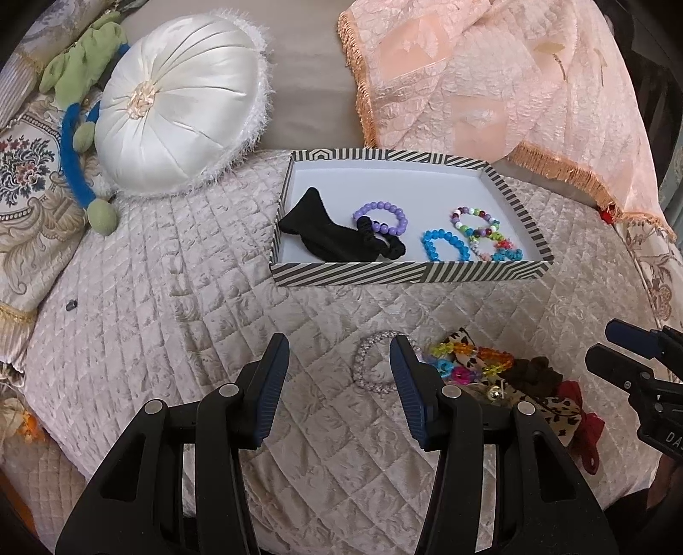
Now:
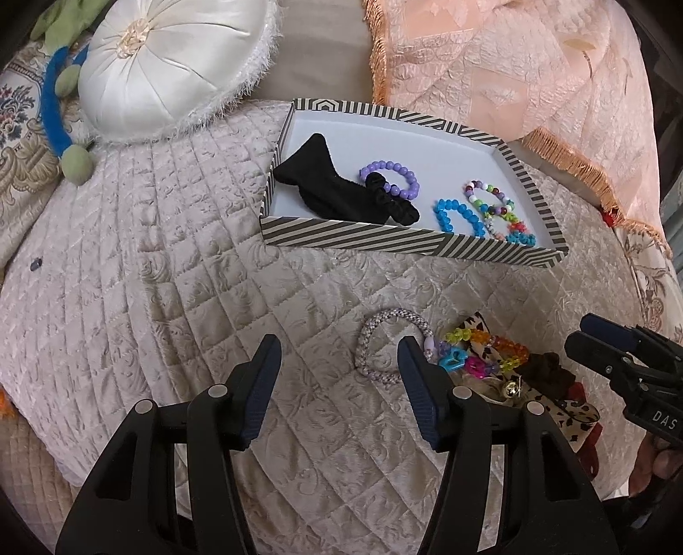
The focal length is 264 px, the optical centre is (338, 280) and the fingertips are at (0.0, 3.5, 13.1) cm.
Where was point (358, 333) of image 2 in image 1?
[355, 353]
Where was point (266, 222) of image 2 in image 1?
[275, 268]
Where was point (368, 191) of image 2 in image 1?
[358, 234]
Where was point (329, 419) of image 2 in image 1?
[333, 423]
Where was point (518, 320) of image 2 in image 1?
[505, 331]
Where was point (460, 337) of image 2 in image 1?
[444, 351]
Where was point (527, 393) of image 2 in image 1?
[512, 395]
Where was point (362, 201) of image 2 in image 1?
[352, 243]
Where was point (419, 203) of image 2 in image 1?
[407, 237]
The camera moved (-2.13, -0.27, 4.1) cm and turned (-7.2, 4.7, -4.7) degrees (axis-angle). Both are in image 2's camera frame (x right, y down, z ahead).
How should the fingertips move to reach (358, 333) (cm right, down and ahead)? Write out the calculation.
In image 1: (355, 353)
Lens distortion: small
With the camera's turn undone = (355, 353) rotated by (7.2, -4.7, 4.7) degrees = (329, 319)
Disparity in x = 329 - 358 = -29 px
Pixels from centre = 329 - 338 = -9 px
Depth = (focal length * move right - pixels from centre * move ahead) / disparity = (264 * (-2.13) - (-9) * 4.1) / (-29) = (-562.32 - (-36.9)) / (-29) = -525.42 / (-29) = 18.1 cm
Right of the camera ≈ 1.4 cm
Down from the camera ≈ 3.8 cm
From the fingertips = (right, down, depth) - fingertips = (1.4, 3.8, 18.1) - (0.0, 3.5, 13.1) = (1.4, 0.3, 5.0) cm
Is that point where the fingertips would close? no
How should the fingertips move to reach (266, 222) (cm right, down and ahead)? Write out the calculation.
In image 1: (275, 268)
Lens distortion: too large to triangulate
Depth by eye ≈ 18.5 cm
Right of the camera ≈ -5.3 cm
Down from the camera ≈ -4.2 cm
From the fingertips = (right, down, depth) - fingertips = (-5.3, -4.2, 18.5) - (0.0, 3.5, 13.1) = (-5.3, -7.7, 5.4) cm
Is that point where the fingertips would close? no
